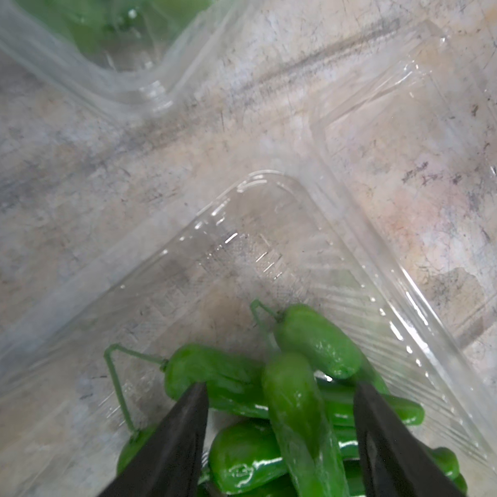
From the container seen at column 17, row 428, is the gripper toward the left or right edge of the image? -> right
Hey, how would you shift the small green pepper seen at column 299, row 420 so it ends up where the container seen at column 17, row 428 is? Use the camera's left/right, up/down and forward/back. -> left by 111 mm, down by 13 mm, forward by 16 mm
